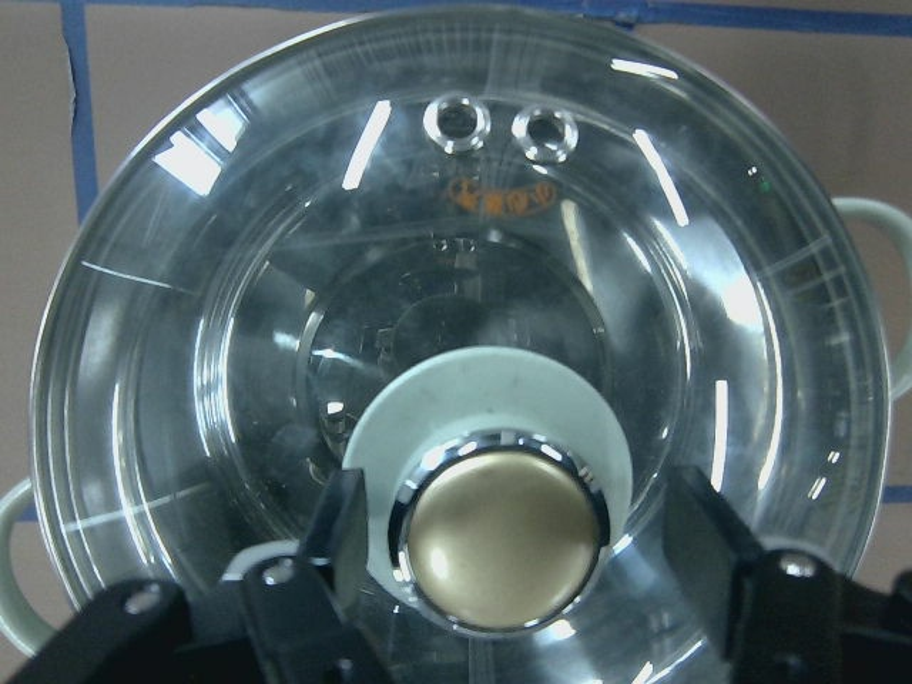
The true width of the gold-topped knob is 3.8 centimeters.
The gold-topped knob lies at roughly 13.0 centimeters from the camera.
